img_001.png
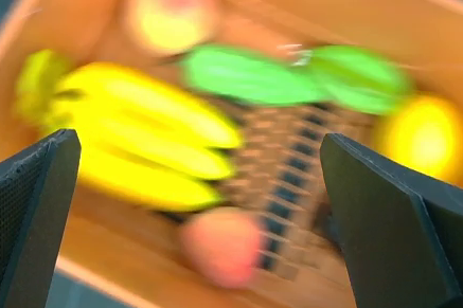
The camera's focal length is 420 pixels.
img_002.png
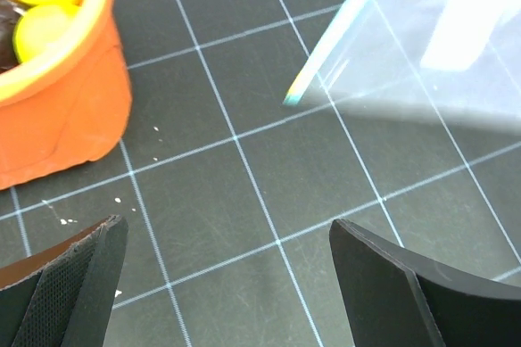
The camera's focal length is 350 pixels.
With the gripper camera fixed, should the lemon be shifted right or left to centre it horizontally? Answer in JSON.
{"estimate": "right"}
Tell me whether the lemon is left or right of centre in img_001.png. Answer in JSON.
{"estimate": "right"}
